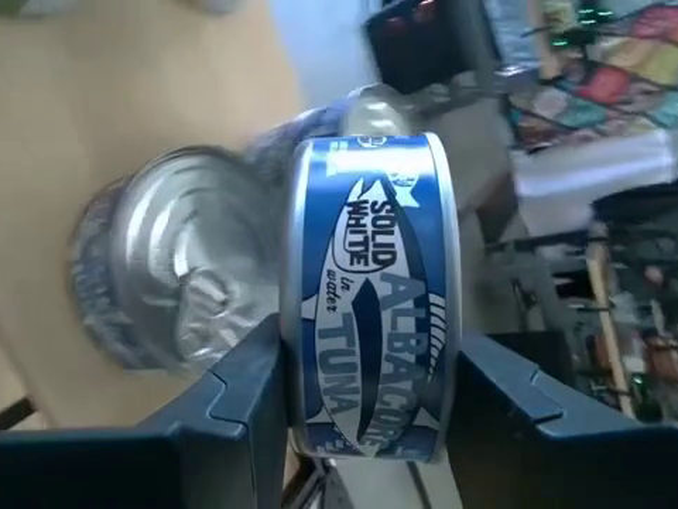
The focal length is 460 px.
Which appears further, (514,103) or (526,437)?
(514,103)

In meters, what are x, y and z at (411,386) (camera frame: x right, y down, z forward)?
(0.013, 0.024, 0.086)

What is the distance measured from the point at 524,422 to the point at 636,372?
422.4 cm

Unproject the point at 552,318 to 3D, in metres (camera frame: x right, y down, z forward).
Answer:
(1.590, 0.479, 3.463)

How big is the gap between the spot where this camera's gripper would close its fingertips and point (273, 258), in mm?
85

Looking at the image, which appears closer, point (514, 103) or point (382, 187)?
point (382, 187)

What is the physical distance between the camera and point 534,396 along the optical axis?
68mm

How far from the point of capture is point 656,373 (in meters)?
3.604

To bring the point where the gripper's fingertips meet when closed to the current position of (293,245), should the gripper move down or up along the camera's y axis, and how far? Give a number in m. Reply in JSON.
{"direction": "up", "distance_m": 0.021}

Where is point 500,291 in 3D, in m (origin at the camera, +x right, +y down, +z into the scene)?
(1.265, 0.294, 3.644)

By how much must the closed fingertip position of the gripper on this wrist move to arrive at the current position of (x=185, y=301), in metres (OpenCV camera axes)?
(-0.057, -0.004, 0.038)

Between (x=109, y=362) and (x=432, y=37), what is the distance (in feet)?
9.248

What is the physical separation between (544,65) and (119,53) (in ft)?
10.026

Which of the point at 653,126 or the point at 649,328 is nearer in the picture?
the point at 649,328

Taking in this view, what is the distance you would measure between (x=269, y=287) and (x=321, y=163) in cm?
9.3

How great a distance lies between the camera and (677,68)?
3.649m

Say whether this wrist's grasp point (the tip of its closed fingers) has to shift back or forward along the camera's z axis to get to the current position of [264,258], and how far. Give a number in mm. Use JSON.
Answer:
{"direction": "forward", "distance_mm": 72}

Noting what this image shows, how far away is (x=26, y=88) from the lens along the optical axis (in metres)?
0.151

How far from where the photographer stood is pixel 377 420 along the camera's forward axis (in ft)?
0.287

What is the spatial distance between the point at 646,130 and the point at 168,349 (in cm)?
513.2

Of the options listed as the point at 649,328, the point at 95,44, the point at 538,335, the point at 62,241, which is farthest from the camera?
the point at 649,328

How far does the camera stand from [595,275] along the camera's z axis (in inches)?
125.16

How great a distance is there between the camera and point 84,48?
0.559 ft

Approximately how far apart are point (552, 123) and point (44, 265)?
5245 mm

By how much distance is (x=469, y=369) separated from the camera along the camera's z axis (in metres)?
0.080

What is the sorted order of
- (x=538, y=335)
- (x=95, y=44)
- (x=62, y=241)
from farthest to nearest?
(x=538, y=335) > (x=95, y=44) > (x=62, y=241)

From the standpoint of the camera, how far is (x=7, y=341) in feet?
0.455
